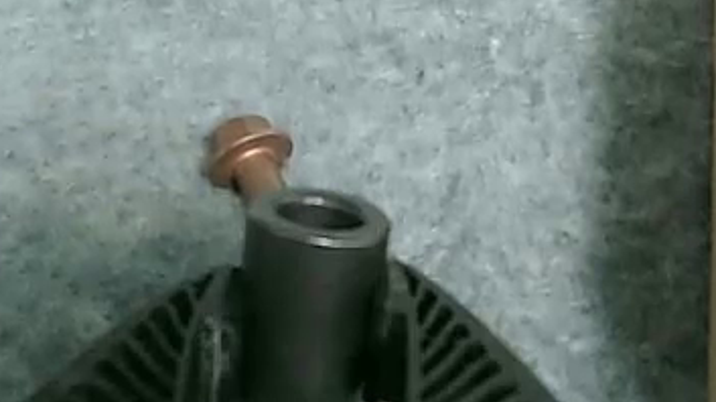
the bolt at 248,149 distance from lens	20.5 cm
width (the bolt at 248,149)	1.9 cm
